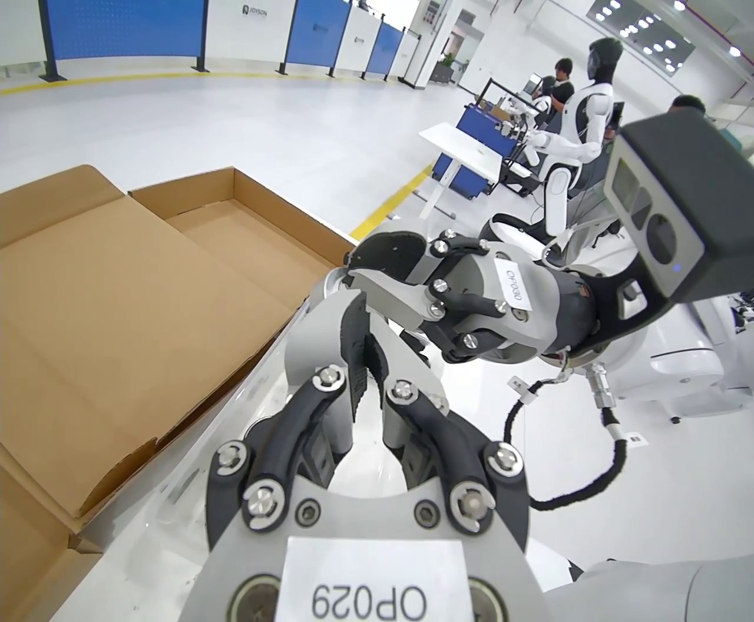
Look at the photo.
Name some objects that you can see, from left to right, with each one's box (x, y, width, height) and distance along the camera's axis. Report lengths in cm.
- brown cardboard box: [0, 166, 352, 456]; 29.2 cm
- clear plastic container: [145, 303, 164, 262]; 32.9 cm
- white partition panel: [206, 0, 89, 62]; 293.9 cm
- blue partition panel: [286, 0, 64, 67]; 362.1 cm
- white partition panel: [335, 5, 46, 66]; 434.8 cm
- blue partition panel: [366, 22, 37, 53]; 505.6 cm
- white partition panel: [388, 31, 31, 46]; 568.0 cm
- small white table: [419, 123, 83, 96]; 197.4 cm
- blue partition panel: [432, 104, 84, 94]; 278.2 cm
- white humanoid robot: [498, 38, 125, 198]; 159.9 cm
- white humanoid robot: [501, 76, 55, 54]; 358.7 cm

